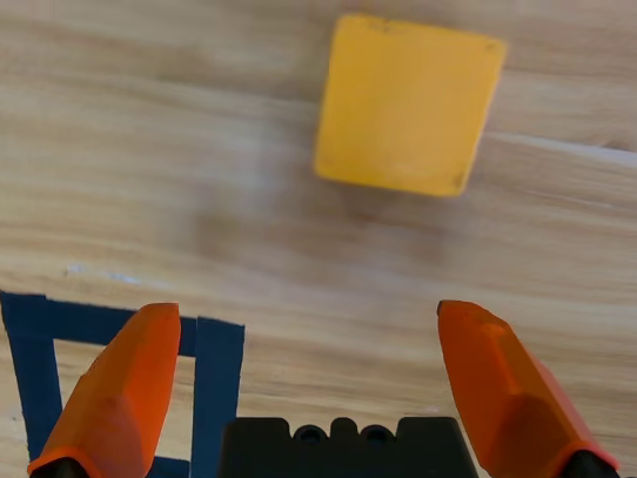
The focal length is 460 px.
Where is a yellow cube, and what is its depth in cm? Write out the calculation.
Location: (409, 105)
Edge pixels: (323, 93), (485, 120)
Apparent size = sqrt((485 - 323)^2 + (120 - 93)^2) = 164 px
True size: about 5.4 cm
Distance = focal length * true size / apparent size = 460 * 5.4 / 164 = 15.1 cm
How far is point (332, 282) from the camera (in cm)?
17.9
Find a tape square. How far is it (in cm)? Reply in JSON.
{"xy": [219, 389], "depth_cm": 20.5}
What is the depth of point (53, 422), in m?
0.219
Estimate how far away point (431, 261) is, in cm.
17.3
